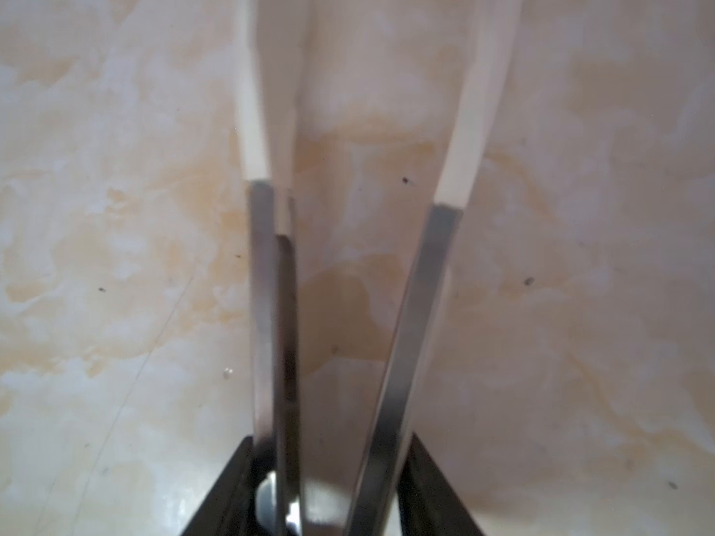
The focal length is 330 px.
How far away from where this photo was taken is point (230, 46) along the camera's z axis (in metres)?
0.101

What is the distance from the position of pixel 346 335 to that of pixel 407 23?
9.0 centimetres

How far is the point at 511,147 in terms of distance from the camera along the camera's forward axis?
0.330 ft

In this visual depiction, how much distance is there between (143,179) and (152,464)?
8.8 centimetres

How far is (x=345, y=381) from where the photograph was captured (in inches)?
3.96

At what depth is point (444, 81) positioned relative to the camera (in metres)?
0.101

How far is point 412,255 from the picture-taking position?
10.1cm

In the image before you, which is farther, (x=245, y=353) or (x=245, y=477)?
(x=245, y=353)

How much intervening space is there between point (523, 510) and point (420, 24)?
0.452 ft

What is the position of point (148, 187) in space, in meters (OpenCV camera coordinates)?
(-0.069, -0.025, 0.101)

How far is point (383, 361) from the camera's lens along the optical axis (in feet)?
0.331

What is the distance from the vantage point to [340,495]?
10.1cm

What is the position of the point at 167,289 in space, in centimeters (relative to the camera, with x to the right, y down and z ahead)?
(-6.2, 0.7, 10.1)

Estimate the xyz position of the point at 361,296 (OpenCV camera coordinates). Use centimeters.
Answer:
(0.1, 0.8, 10.1)

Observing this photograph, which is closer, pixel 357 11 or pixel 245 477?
pixel 245 477

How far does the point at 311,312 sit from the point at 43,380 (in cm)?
9.6

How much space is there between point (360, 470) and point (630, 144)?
116 millimetres

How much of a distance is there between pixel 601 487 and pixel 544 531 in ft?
0.066

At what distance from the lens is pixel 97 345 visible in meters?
0.100

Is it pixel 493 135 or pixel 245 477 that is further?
pixel 493 135

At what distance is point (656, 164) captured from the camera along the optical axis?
3.97 inches
